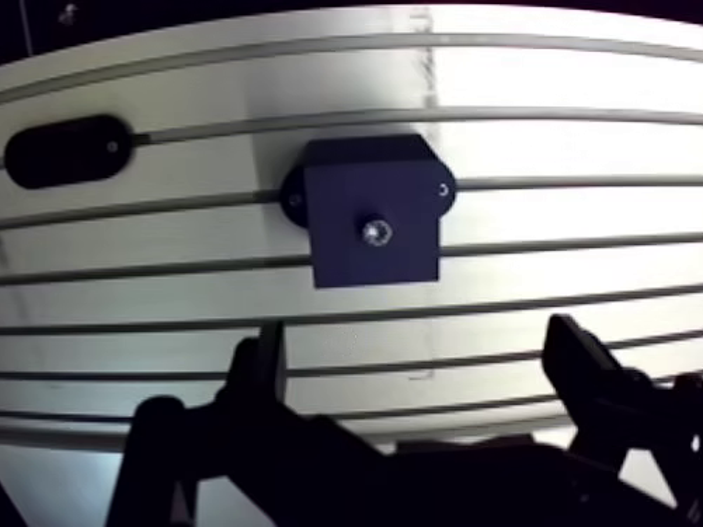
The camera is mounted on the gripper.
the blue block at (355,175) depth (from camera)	289 mm.
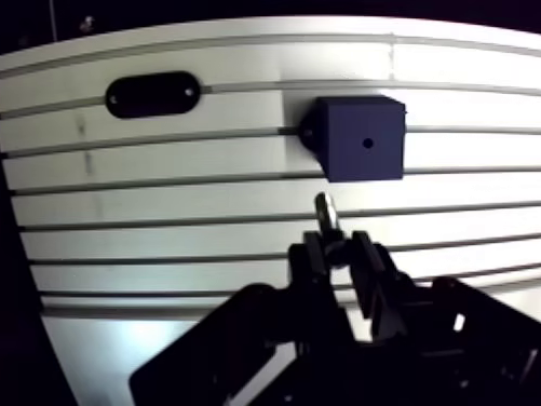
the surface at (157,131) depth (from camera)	435 mm.
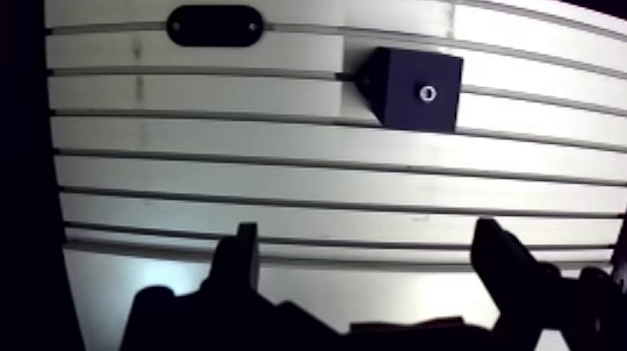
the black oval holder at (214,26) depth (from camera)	439 mm.
